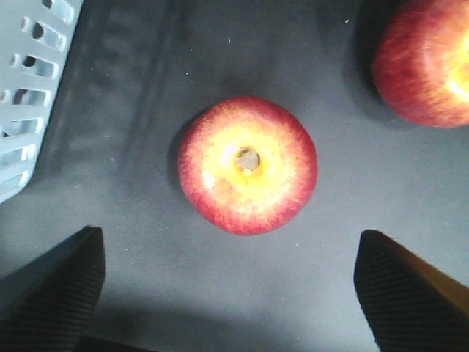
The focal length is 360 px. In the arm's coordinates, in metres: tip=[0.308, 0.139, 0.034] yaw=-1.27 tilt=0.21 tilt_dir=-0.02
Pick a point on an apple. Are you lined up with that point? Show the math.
Apple: at (248, 161)
Where the gripper would land: (226, 199)
Offset right in the image ≈ 0.011 m
Offset up in the image ≈ 0.020 m
Image right, in the arm's axes = (cos(yaw), sin(yaw)) = (cos(-1.27), sin(-1.27)) = (0.296, -0.955)
Image up, in the arm's axes = (-sin(yaw), cos(yaw)) = (0.955, 0.296)
Move = offset right · image right + offset up · image up = 0.011 · (0.296, -0.955) + 0.020 · (0.955, 0.296) = (0.022, -0.005) m
Goal = tip + move = (0.308, 0.139) + (0.022, -0.005) = (0.330, 0.134) m
Length of the move = √(0.022² + (-0.005)²) = 0.023 m
Lined up (within 0.02 m)? 0.023 ≥ 0.02, so no
